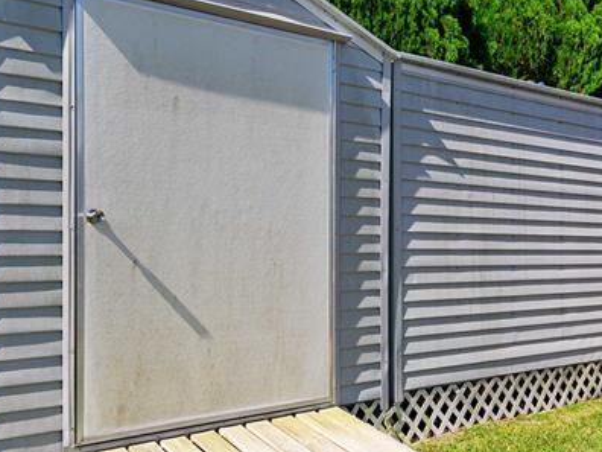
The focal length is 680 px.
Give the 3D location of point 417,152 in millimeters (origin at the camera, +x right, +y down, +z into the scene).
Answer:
(801, -509, 4990)

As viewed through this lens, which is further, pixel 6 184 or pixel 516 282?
pixel 516 282

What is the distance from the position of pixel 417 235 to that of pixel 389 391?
1128mm

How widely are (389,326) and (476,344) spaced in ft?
3.25

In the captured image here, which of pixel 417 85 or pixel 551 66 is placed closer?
pixel 417 85

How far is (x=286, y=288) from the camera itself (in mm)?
4067

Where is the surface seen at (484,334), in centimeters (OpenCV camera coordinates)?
(140, 86, 544)

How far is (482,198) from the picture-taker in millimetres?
5494

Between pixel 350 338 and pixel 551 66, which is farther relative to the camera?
pixel 551 66

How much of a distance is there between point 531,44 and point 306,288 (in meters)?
10.7

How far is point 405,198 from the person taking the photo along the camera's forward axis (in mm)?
4889

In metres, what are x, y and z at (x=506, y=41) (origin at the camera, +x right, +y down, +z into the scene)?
(3.70, -3.35, 13.16)

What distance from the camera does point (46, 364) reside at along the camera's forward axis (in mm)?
3124

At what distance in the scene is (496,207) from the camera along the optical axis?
560cm

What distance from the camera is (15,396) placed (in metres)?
3.04

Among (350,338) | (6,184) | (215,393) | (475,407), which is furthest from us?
(475,407)

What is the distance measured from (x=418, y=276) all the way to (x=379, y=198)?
0.70m

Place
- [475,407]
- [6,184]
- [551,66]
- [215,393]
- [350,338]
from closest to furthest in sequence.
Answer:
1. [6,184]
2. [215,393]
3. [350,338]
4. [475,407]
5. [551,66]

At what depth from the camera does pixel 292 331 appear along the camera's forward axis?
161 inches

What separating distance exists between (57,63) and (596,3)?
13.6m

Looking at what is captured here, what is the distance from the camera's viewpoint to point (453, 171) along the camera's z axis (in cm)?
526

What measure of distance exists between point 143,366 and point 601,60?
42.6 feet

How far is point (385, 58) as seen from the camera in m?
4.76
